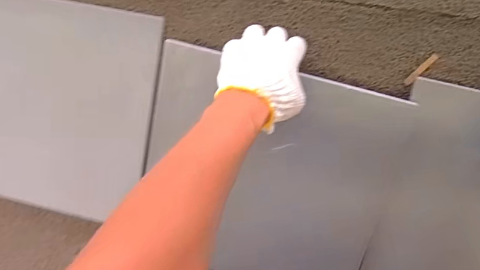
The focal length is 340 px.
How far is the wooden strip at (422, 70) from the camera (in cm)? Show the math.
Edges: (404, 84), (437, 54)
Actual size ≈ 5.6 cm
Size in pixels = √((437 − 404)² + (84 − 54)²) = 45 px
Distance from the camera = focal length × actual size / size in pixels = 340 × 5.6 / 45 = 42.3 cm
